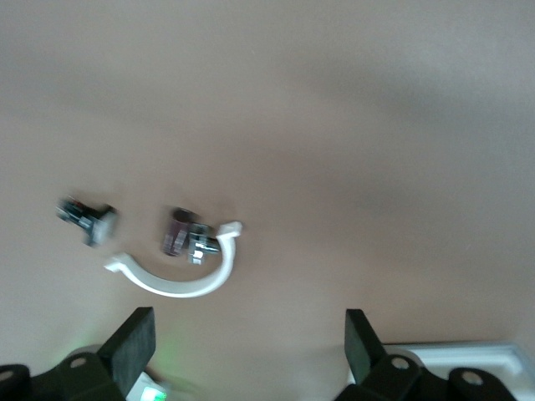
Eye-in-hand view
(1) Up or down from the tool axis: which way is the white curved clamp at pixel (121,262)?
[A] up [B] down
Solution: B
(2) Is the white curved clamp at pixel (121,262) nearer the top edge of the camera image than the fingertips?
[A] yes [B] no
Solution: A
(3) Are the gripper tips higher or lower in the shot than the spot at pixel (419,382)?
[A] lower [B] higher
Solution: B
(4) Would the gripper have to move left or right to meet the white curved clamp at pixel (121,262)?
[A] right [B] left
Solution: B
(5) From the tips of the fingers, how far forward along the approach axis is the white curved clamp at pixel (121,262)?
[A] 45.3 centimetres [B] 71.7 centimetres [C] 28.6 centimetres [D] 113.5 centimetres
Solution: C
